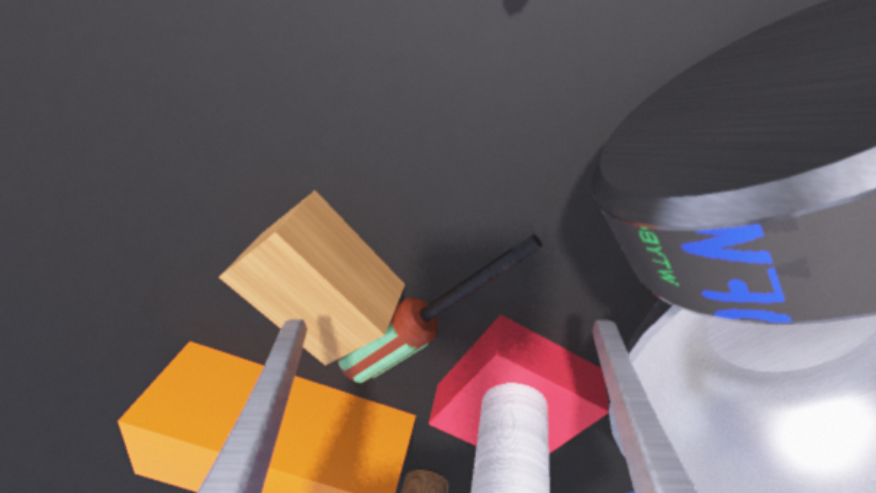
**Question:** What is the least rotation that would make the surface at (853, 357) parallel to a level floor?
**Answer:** Approx. 7 degrees.

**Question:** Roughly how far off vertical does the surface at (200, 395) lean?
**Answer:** Approx. 0 degrees.

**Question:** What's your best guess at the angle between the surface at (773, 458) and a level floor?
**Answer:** Approx. 54 degrees.

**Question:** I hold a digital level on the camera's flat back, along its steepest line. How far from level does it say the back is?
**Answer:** Approx. 34 degrees.

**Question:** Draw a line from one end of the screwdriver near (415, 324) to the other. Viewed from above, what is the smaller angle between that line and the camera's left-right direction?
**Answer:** Approx. 45 degrees.

